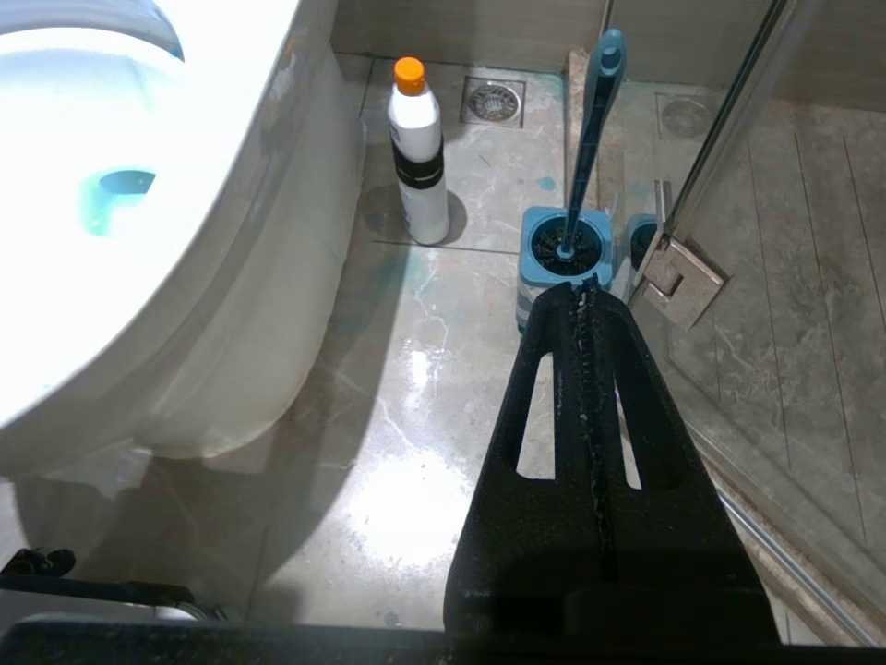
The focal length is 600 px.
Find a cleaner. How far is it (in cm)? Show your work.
Position in the image: (417, 152)
Edges: (393, 152), (442, 148)
Size in pixels = √((442 - 393)² + (152 - 148)²) = 49 px
Actual size ≈ 5.8 cm
Distance = focal length × actual size / size in pixels = 600 × 5.8 / 49 = 71.0 cm
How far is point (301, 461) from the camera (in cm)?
71.3
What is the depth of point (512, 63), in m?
0.99
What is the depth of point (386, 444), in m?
0.73
